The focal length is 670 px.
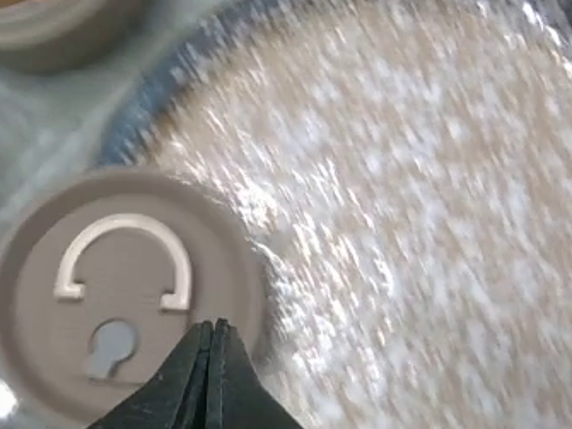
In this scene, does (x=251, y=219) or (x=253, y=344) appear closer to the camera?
(x=253, y=344)

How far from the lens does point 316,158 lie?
12.31 inches

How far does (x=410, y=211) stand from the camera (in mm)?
302

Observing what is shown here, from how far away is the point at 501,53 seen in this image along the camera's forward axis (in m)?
0.32

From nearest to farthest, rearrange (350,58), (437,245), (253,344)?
(253,344) < (437,245) < (350,58)

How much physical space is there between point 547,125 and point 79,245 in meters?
0.21

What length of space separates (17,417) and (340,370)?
0.15m

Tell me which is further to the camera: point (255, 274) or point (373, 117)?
point (373, 117)

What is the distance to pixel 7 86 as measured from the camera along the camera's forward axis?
35.0 centimetres

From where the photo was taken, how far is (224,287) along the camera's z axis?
27.4 cm

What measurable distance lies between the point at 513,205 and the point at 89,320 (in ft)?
0.61

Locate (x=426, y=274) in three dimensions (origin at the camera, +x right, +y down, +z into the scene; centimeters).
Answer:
(6.0, 2.6, 29.4)

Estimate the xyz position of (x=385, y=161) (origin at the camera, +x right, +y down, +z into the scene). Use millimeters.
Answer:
(44, -23, 309)

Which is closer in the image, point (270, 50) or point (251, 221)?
point (251, 221)

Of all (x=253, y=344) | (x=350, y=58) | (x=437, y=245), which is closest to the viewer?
(x=253, y=344)

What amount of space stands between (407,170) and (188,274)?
0.11 meters

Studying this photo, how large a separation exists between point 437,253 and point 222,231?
0.09 metres

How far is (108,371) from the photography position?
10.22 inches

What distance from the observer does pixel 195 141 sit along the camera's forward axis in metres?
0.32

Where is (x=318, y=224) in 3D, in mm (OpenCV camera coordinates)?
(14, 5, 304)

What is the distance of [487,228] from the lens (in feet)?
0.97

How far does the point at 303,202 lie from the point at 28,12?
15.0 centimetres

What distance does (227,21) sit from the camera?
32.5cm
